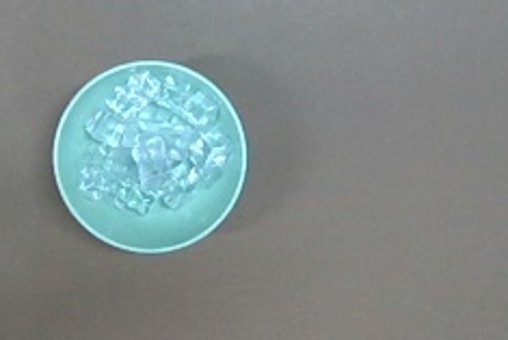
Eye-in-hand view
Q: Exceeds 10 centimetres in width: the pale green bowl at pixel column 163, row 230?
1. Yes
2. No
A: 1
